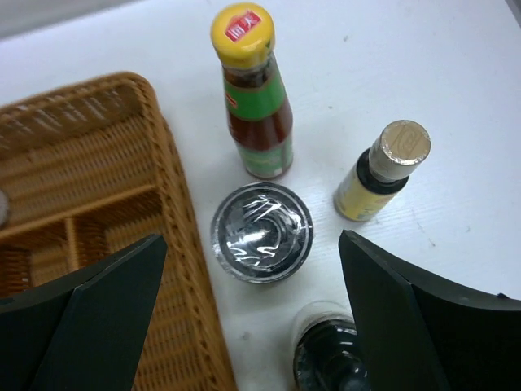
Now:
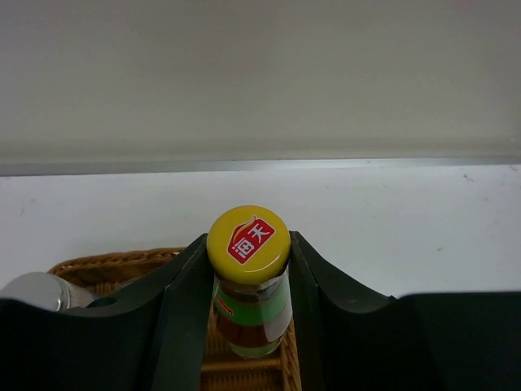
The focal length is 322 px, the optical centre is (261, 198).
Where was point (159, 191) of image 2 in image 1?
[14, 58]
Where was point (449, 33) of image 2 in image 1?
out of view
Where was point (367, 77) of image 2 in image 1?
out of view
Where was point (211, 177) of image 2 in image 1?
[71, 27]
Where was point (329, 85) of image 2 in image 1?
out of view
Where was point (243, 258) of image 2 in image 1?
moved
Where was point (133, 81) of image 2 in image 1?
out of view
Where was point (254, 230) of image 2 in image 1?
moved
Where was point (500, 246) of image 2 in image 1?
[417, 18]
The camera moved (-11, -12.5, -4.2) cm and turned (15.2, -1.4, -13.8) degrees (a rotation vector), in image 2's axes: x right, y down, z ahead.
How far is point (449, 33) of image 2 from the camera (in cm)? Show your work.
Match in image 1: out of view, so can't triangulate
Depth ≈ 33.6 cm
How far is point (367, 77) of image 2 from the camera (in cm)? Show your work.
Match in image 1: out of view, so can't triangulate
Depth ≈ 38.5 cm
